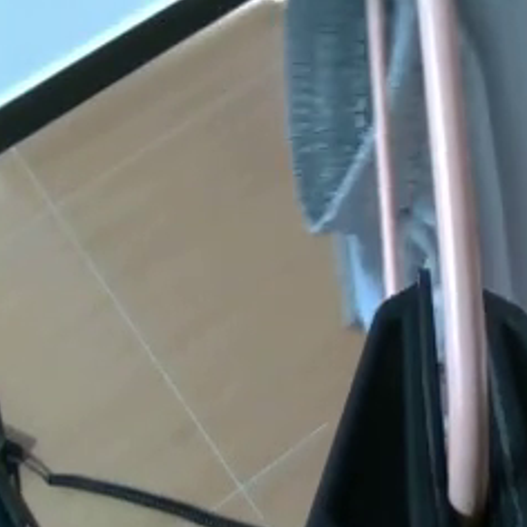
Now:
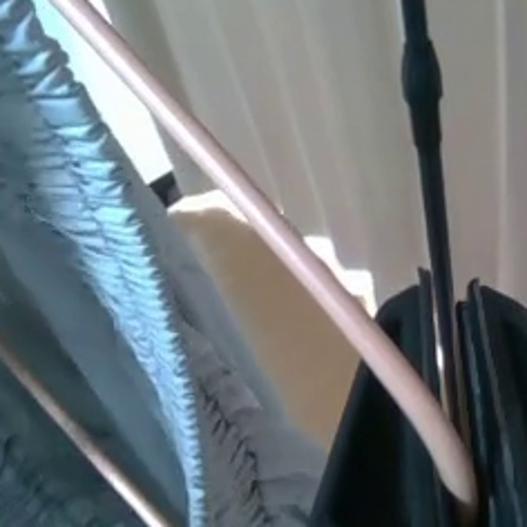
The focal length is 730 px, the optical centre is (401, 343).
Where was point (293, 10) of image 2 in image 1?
out of view
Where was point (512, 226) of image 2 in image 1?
out of view
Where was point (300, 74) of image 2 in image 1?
out of view
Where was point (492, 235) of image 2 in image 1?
out of view
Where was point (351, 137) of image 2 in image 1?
out of view
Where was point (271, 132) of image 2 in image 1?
out of view
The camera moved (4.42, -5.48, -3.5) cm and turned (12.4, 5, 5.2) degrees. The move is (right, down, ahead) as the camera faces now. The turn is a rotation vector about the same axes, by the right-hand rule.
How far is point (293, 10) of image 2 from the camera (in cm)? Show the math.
Match in image 1: out of view, so can't triangulate
Depth ≈ 101.8 cm
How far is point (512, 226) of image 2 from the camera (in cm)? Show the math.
Match in image 1: out of view, so can't triangulate
Depth ≈ 101.6 cm
